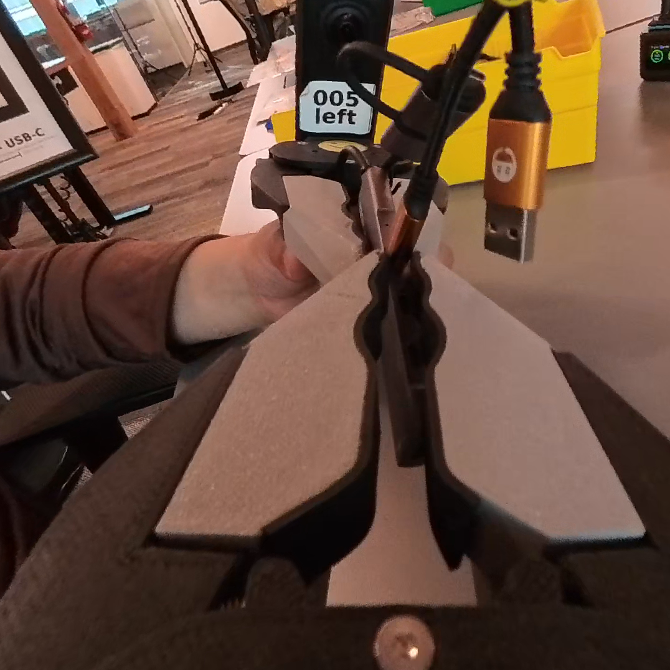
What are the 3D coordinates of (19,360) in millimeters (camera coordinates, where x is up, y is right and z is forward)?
(-15, -229, 416)

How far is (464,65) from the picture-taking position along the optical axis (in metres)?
0.10

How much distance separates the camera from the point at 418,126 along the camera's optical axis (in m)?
0.16

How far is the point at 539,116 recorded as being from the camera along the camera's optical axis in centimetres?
9.5

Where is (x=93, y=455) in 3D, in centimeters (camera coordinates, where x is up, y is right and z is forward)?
(-11.5, -23.4, 55.5)

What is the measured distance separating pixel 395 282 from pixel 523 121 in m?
0.06

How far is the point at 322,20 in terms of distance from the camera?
0.757ft

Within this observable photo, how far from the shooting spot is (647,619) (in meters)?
0.05

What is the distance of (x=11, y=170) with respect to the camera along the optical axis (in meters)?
0.78

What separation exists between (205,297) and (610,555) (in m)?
0.34

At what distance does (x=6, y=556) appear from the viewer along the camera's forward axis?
0.37 m

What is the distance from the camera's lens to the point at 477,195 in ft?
1.40

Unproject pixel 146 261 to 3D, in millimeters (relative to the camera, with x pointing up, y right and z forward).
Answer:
(57, -130, 381)

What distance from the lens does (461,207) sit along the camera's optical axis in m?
0.42
